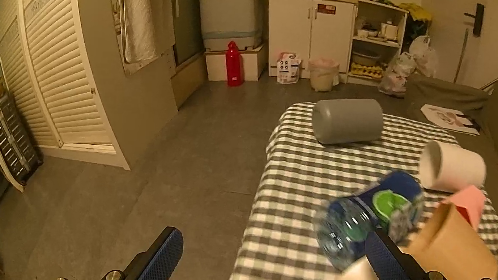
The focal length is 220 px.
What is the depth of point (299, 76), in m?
1.855
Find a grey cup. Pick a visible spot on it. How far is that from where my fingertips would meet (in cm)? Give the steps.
Where the fingertips would meet: at (273, 224), depth: about 13.1 cm
Grey cup: at (349, 125), depth: about 30.7 cm
Ahead = object depth - fingertip depth = 30.7 - 13.1 = 17.6 cm
Right of the fingertips: about 11.0 cm
Down from the fingertips: about -9.4 cm
Total distance = sqrt(ahead^2 + right^2 + down^2) = sqrt(17.6^2 + 11.0^2 + (-9.4)^2) = 22.8 cm
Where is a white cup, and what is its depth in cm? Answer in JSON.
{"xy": [452, 166], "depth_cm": 22.7}
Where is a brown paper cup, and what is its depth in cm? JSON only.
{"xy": [450, 250], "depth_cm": 11.9}
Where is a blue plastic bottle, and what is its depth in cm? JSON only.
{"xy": [372, 215], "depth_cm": 16.6}
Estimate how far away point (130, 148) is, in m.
0.994
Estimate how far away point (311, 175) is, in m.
0.292
